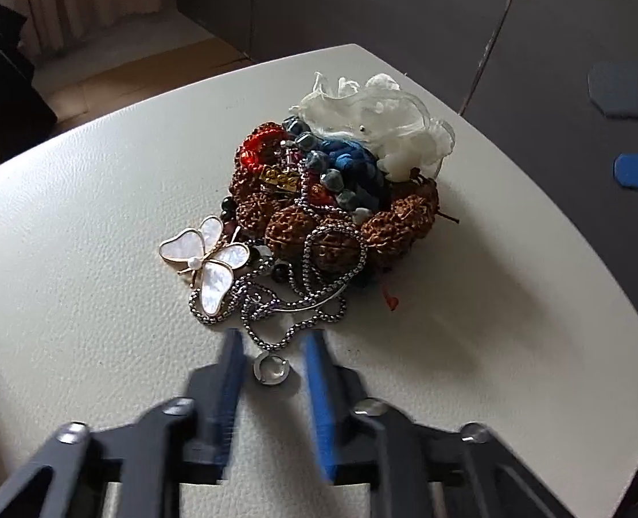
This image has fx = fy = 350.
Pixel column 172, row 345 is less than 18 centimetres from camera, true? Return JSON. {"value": true}
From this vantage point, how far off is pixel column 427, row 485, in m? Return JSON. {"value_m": 0.057}
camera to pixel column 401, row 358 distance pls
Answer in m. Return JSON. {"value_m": 0.132}
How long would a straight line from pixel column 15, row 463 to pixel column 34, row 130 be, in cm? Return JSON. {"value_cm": 92.5}
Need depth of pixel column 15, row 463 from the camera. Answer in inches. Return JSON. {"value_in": 3.1}
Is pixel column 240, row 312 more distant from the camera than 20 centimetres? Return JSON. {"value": false}
